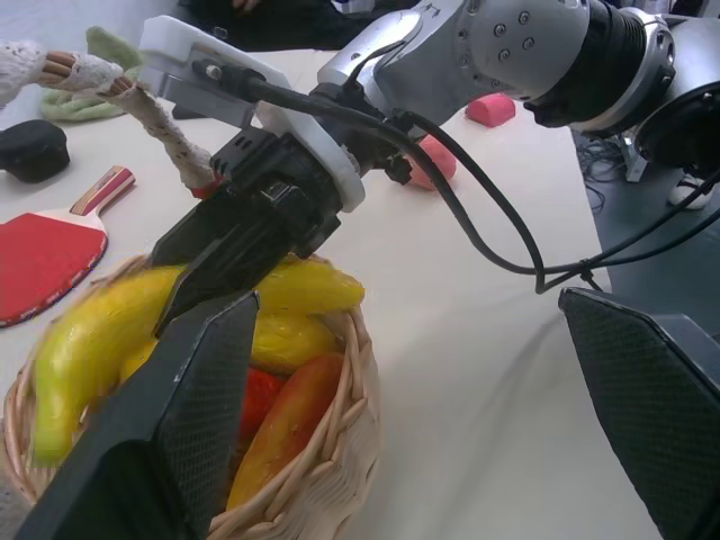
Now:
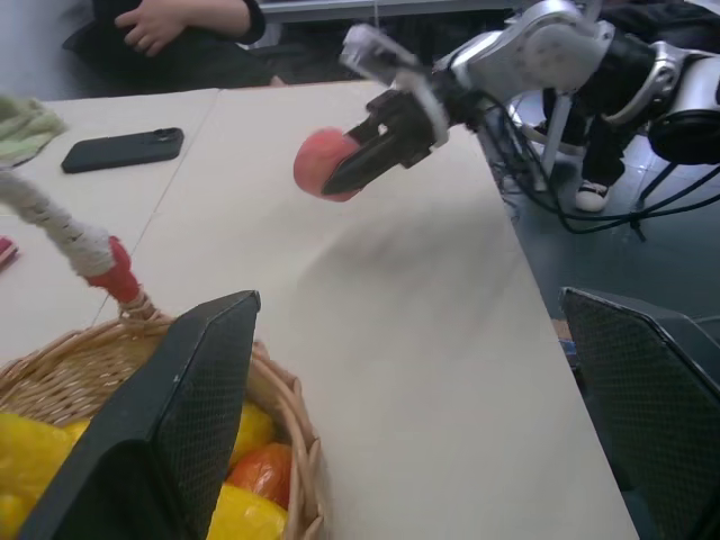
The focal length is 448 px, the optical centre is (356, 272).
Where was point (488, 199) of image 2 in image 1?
[563, 173]
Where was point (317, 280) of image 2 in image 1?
[383, 231]
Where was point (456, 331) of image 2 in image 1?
[508, 291]
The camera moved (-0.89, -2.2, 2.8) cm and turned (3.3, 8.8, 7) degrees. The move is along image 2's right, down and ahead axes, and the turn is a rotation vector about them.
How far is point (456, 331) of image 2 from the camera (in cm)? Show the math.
Match in image 1: (508, 291)
Lens distortion: small
Without the rotation = (508, 291) rotated by (-3.3, -8.8, -7) degrees = (438, 302)
Shift in y = 302 - 331 = -29 px
Pixels from centre = 302 - 272 = 30 px
Depth = (focal length * move down - pixels from centre * move ahead) / shift = (448 * (-2.2) - 30 * 2.8) / (-29) = (-985.6 - 84) / (-29) = -1069.6 / (-29) = 36.9 cm
